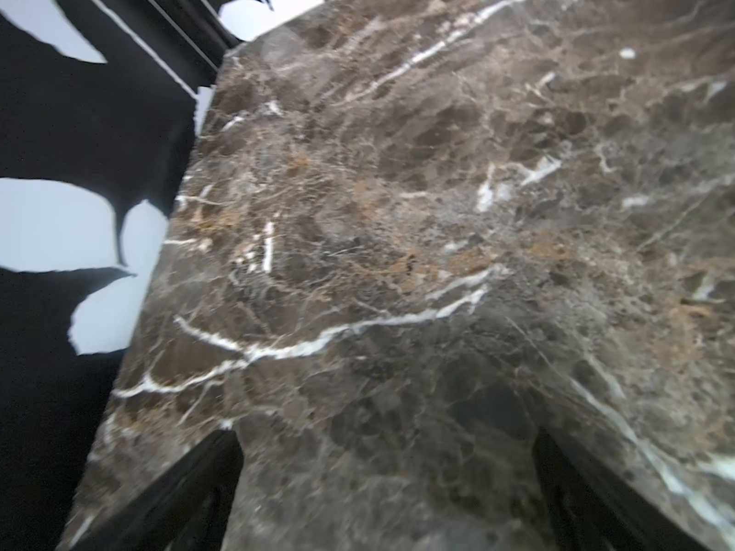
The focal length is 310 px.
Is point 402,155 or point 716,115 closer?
point 716,115

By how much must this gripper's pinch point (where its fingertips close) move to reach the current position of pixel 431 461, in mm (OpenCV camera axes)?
(21, 25, 34)

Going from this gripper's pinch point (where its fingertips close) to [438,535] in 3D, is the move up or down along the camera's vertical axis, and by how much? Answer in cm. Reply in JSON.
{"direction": "down", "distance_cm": 4.7}

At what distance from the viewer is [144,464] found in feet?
0.68

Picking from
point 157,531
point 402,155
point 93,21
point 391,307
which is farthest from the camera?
point 93,21

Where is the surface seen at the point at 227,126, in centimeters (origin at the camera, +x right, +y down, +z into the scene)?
(-13.7, -13.7, 31.0)

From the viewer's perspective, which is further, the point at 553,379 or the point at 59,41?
the point at 59,41

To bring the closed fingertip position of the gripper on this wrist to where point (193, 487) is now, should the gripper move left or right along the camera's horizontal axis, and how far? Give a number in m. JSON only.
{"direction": "left", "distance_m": 0.048}

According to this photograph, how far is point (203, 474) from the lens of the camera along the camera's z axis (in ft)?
0.27

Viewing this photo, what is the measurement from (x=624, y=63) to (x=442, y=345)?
0.17 m

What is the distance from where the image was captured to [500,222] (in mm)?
151

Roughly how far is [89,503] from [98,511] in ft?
0.04

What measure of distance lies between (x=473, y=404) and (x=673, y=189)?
120 mm

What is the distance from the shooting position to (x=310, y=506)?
0.15 meters

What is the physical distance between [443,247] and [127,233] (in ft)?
0.96

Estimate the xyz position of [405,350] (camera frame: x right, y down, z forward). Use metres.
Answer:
(0.019, 0.034, 0.152)

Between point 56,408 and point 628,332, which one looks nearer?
point 628,332

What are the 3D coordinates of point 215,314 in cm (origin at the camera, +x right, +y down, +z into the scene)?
(-10.5, 2.5, 22.5)

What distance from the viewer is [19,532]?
0.727 feet

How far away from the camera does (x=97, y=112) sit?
0.28 metres

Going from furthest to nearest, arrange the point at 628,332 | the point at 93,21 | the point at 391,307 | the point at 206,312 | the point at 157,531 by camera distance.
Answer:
the point at 93,21, the point at 206,312, the point at 391,307, the point at 628,332, the point at 157,531

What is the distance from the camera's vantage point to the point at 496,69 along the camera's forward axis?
185mm

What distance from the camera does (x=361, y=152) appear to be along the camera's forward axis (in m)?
0.21

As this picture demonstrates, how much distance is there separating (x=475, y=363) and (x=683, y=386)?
71mm

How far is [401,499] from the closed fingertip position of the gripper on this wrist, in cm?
5.4

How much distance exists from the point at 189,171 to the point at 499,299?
0.31 meters

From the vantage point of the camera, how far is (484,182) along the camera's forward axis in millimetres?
163
